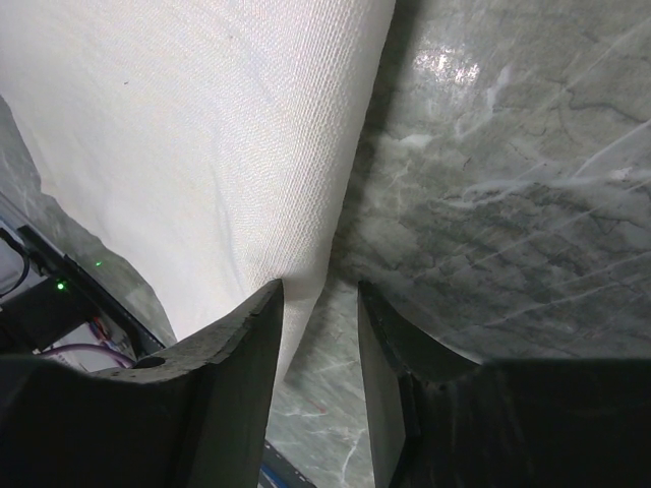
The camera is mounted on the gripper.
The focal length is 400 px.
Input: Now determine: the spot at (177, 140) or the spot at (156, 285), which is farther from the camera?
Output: The spot at (156, 285)
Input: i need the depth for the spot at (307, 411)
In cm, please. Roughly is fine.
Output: 25 cm
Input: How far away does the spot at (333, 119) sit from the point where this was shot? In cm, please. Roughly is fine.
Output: 10 cm
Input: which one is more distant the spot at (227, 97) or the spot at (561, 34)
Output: The spot at (227, 97)
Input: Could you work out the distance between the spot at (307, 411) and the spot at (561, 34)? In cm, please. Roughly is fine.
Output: 23 cm
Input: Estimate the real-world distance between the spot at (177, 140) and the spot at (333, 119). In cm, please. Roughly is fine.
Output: 9 cm
